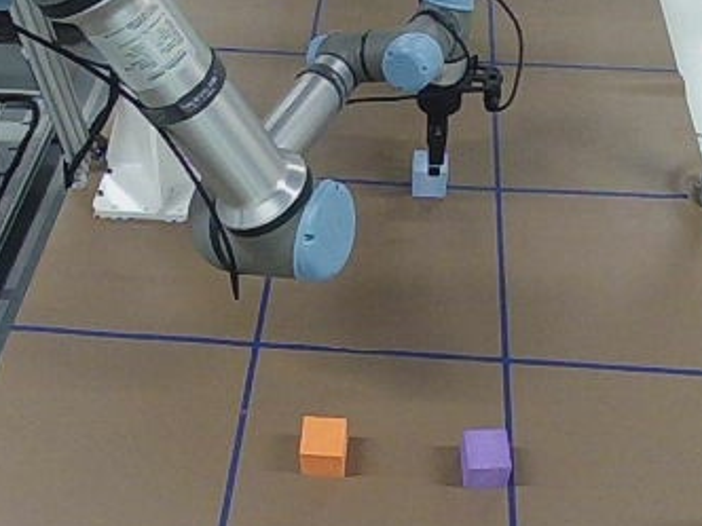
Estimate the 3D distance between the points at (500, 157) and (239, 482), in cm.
82.6
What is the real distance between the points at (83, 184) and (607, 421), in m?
1.020
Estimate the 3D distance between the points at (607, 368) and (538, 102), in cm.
67.7
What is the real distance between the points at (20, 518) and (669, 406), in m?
0.956
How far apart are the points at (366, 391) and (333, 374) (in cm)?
6.2
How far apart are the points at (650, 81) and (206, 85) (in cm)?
122.8
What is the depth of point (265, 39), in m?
1.731
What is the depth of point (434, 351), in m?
1.243
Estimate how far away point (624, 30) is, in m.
1.769
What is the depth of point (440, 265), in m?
1.346
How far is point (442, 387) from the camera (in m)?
1.200
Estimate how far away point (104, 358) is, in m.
1.231
